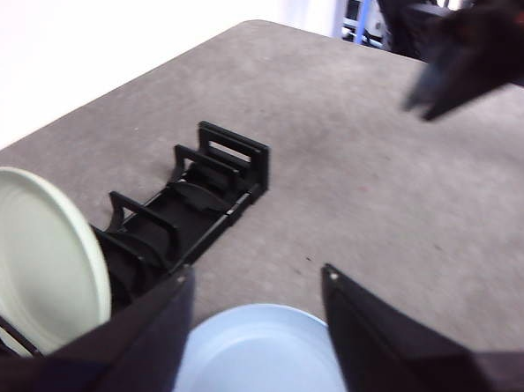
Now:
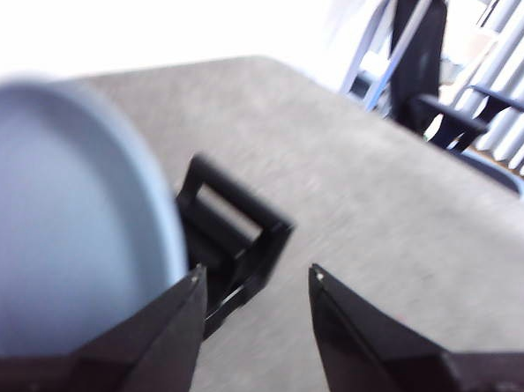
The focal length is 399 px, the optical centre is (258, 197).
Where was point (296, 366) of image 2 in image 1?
[290, 230]
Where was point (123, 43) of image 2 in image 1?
[136, 54]
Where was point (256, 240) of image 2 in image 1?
[249, 163]
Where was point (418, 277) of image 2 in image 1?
[379, 162]
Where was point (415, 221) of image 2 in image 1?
[380, 123]
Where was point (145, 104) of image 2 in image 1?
[164, 95]
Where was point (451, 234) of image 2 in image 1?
[411, 125]
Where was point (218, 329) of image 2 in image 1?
[239, 220]
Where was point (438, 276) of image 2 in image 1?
[396, 157]
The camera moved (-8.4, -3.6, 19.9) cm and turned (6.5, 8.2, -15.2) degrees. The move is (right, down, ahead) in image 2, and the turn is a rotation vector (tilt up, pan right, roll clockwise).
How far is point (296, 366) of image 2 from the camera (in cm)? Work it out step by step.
Match in image 1: (290, 230)
Lens distortion: small
With the camera's turn undone = (290, 230) rotated by (-6.5, -8.2, 15.2) degrees = (217, 276)
Parallax in y = 276 - 366 = -90 px
Pixels from centre = 276 - 197 = 79 px
Depth = (focal length · move down - pixels from centre · move ahead) / parallax = (399 · (-3.6) - 79 · 19.9) / (-90) = (-1436.4 - 1572.1) / (-90) = -3008.5 / (-90) = 33.4 cm
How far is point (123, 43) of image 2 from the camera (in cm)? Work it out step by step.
Match in image 1: (136, 54)
Lens distortion: small
With the camera's turn undone = (136, 54) rotated by (-6.5, -8.2, 15.2) degrees = (114, 63)
Parallax in y = 63 - 43 = 20 px
Pixels from centre = 63 - 197 = -134 px
Depth = (focal length · move down - pixels from centre · move ahead) / parallax = (399 · (-3.6) - (-134) · 19.9) / 20 = (-1436.4 - (-2666.6)) / 20 = 1230.2 / 20 = 61.5 cm
